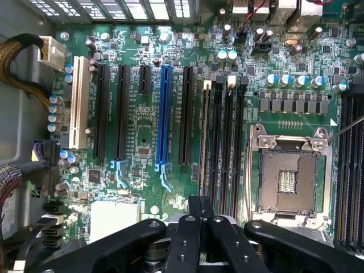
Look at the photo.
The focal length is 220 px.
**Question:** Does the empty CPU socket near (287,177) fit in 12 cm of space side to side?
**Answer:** yes

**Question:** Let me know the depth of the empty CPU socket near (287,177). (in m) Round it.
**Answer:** about 0.20 m

